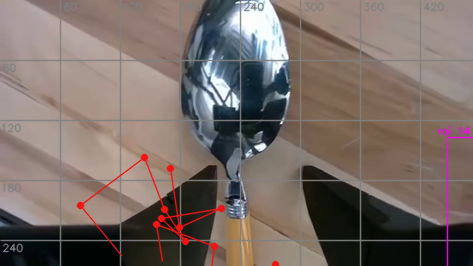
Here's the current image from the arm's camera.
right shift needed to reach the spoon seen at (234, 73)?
nope

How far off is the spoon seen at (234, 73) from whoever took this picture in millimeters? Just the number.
81

